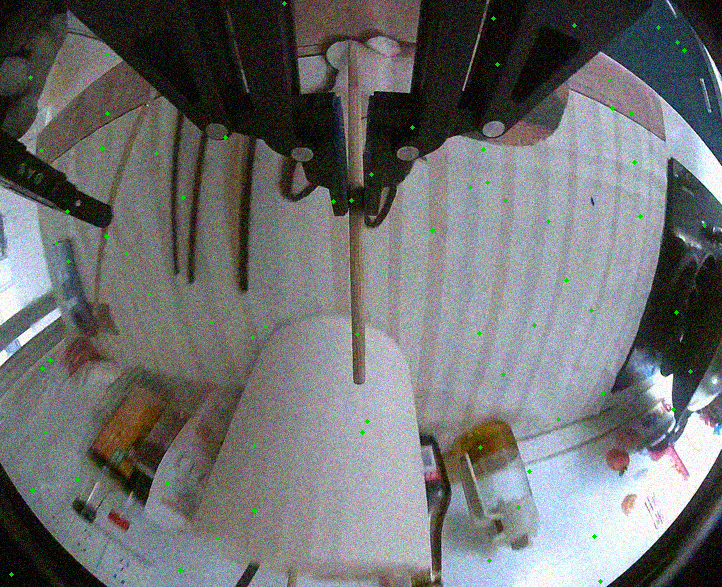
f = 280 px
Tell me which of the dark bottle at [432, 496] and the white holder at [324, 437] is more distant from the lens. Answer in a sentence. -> I think the dark bottle.
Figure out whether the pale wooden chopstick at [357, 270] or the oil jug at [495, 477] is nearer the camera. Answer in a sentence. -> The pale wooden chopstick is nearer the lens.
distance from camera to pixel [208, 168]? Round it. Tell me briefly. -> 19 centimetres from the camera.
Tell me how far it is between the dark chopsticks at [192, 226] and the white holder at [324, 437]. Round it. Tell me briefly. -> Approximately 20 centimetres.
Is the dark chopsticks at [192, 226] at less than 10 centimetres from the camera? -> no
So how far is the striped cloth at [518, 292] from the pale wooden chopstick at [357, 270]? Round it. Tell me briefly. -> Estimated: 18 centimetres.
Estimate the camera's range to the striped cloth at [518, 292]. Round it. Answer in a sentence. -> I'd say 23 centimetres.
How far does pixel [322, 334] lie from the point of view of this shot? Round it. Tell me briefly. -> About 21 centimetres.
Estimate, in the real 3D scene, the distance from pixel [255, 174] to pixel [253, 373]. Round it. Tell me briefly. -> Just about 16 centimetres.
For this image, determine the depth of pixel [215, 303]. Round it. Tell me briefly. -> Depth: 24 centimetres.
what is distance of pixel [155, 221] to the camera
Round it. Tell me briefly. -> Around 21 centimetres.
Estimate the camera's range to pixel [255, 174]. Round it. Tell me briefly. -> Roughly 19 centimetres from the viewpoint.
